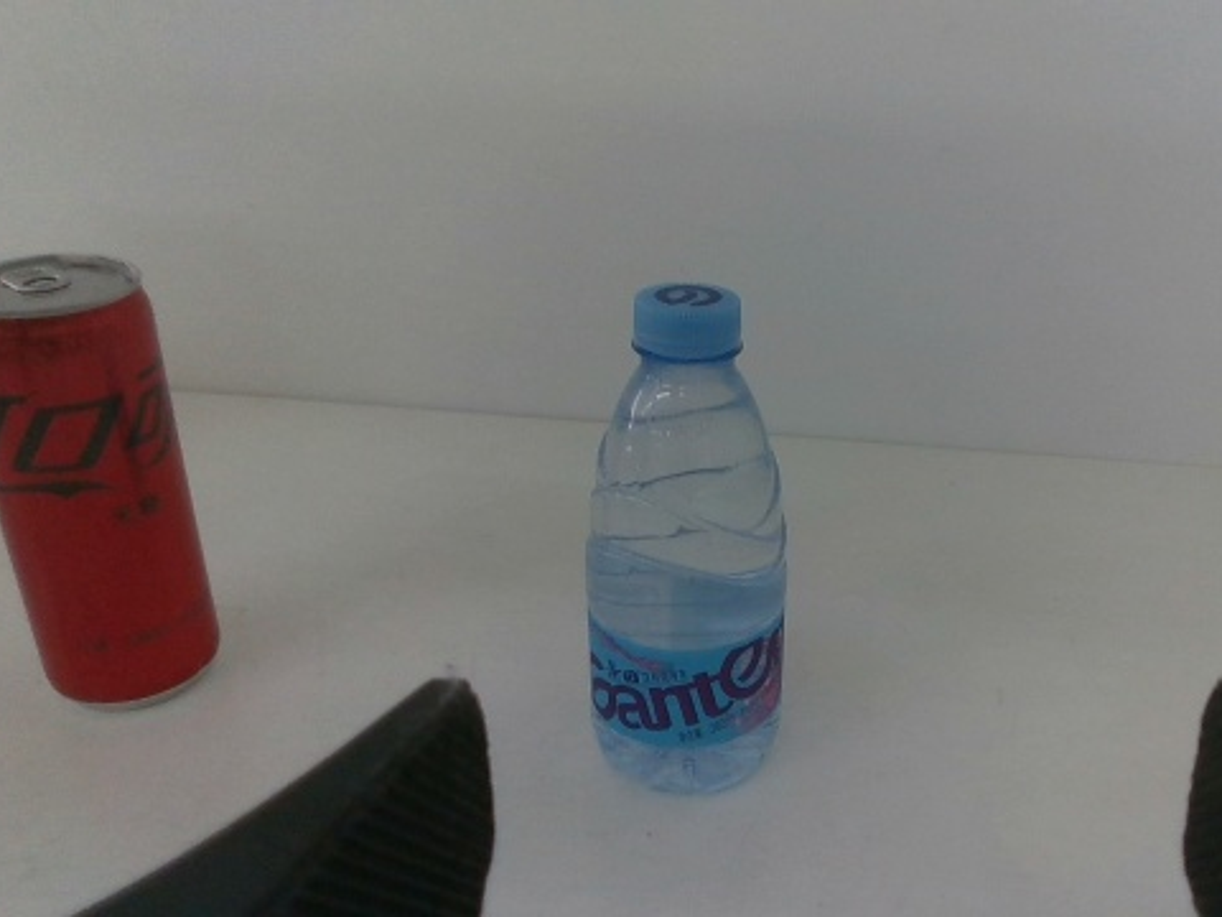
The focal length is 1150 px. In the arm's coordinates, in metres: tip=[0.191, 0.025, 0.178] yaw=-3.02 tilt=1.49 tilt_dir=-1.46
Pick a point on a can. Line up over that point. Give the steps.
Can: pixel (85, 485)
Spot straight below the gripper: below the image
Error right in the image ≈ -0.220 m
Error up in the image ≈ 0.235 m
Image right, in the arm's axes = (cos(yaw), sin(yaw)) = (cos(-3.02), sin(-3.02)) = (-0.993, -0.121)
Image up, in the arm's axes = (-sin(yaw), cos(yaw)) = (0.121, -0.993)
Move = error right · image right + error up · image up = -0.220 · (-0.993, -0.121) + 0.235 · (0.121, -0.993) = (0.247, -0.207) m
New position = tip + move = (0.191, 0.025) + (0.247, -0.207) = (0.438, -0.182) m
Length of the move = √(0.247² + (-0.207)²) = 0.322 m
Lined up to begin with (within 0.02 m)? 0.322 ≥ 0.02, so no
